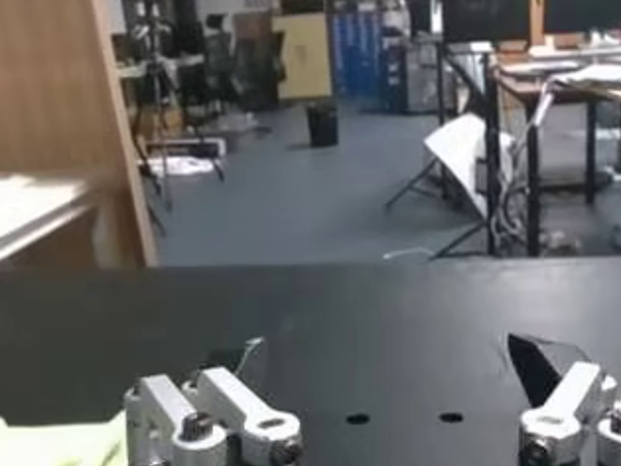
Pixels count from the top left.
Can you tell if the spot at (604,2) is more than 2 metres away from the camera? Yes.
Is the spot at (28,30) at a shallower depth than the spot at (584,243)? Yes.
I'd like to know which is nearer the camera: the spot at (95,449) or the spot at (397,334). The spot at (95,449).
